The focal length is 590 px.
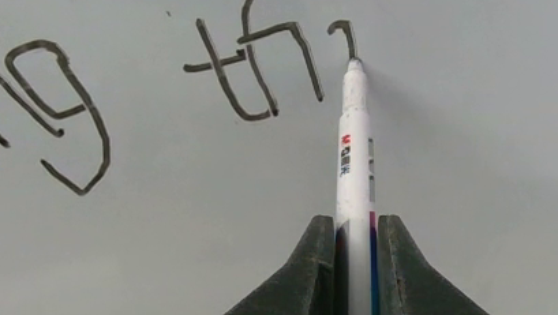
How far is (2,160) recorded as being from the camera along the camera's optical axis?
0.720ft

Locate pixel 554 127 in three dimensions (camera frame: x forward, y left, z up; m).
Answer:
(0.217, -0.106, 0.012)

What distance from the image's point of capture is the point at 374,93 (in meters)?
0.205

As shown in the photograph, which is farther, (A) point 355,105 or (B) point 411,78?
(B) point 411,78

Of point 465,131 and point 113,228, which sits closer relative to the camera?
point 465,131

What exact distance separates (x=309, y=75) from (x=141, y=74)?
54mm

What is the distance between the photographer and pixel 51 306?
267 mm

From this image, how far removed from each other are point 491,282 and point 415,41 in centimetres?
14.0

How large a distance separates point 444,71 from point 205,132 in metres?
0.086

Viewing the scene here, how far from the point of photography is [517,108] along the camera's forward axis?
211mm

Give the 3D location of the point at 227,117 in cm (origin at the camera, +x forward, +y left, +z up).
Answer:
(21.0, 1.7, 1.4)

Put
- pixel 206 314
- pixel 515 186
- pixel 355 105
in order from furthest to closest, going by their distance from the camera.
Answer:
pixel 206 314
pixel 515 186
pixel 355 105

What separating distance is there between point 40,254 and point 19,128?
61mm

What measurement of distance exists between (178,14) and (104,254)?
0.363 feet

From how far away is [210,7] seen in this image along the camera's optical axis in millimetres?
186

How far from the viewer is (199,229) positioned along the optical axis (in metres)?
0.243

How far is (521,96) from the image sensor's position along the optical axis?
0.679 feet

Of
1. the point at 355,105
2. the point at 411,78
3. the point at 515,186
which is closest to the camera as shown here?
the point at 355,105

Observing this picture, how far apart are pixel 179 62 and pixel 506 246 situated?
0.538 feet

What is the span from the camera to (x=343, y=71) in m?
0.200

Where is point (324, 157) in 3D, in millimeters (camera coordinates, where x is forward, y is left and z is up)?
(222, -17, 0)

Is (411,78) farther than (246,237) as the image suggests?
No

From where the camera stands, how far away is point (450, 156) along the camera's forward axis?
22.3 centimetres
